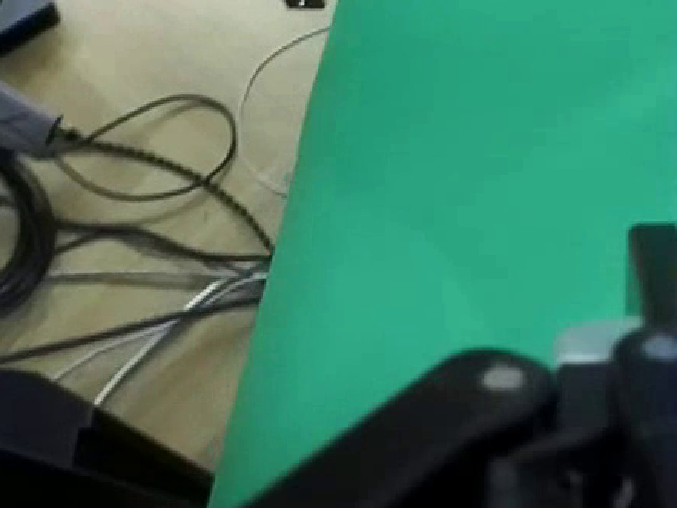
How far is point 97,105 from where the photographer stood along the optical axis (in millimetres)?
1355

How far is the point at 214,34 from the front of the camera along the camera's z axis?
4.418ft

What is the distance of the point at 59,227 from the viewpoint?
1313 mm

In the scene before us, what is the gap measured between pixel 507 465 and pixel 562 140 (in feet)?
0.958

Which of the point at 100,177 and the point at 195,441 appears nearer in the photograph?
the point at 195,441

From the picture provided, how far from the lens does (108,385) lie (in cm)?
124.4

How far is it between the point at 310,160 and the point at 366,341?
0.072m

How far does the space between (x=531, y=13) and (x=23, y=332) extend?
3.192 ft

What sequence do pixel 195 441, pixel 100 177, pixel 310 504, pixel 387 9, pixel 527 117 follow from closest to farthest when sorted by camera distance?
pixel 310 504 → pixel 527 117 → pixel 387 9 → pixel 195 441 → pixel 100 177

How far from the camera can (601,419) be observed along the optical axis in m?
0.121

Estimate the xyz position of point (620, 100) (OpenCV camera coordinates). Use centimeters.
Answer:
(10.1, -5.5, 39.4)

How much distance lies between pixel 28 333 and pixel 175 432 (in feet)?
0.660

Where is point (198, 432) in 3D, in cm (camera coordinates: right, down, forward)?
(-13.7, 18.0, 120.6)

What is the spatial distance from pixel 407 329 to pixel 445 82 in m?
0.094

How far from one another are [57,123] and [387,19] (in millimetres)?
980

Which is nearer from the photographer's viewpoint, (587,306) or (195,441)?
(587,306)

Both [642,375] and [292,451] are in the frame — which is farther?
[292,451]

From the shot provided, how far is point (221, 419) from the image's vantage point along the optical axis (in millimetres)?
1204

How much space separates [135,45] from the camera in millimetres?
1369

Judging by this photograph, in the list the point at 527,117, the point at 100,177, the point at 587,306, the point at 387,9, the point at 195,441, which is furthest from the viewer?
the point at 100,177

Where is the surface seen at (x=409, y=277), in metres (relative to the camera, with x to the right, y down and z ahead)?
(0.025, 0.008, 0.391)

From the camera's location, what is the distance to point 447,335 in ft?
1.252

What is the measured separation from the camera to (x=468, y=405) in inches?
4.56
